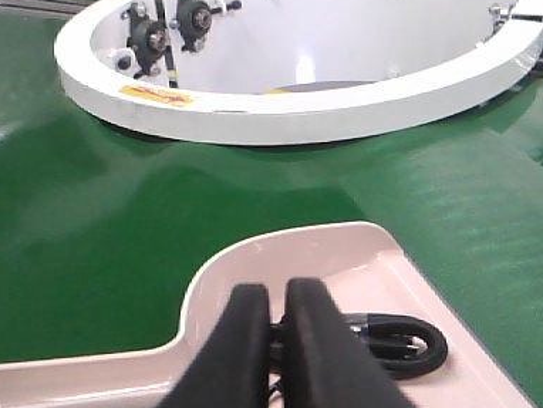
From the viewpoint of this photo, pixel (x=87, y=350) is 43.4 centimeters away.
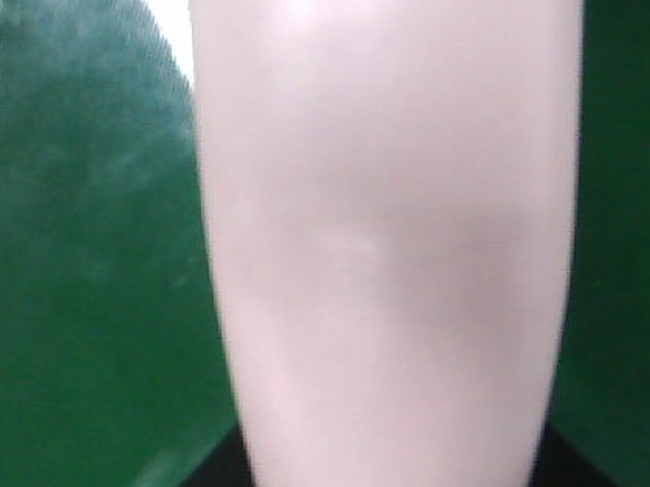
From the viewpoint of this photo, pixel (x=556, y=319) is 8.5 centimeters away.
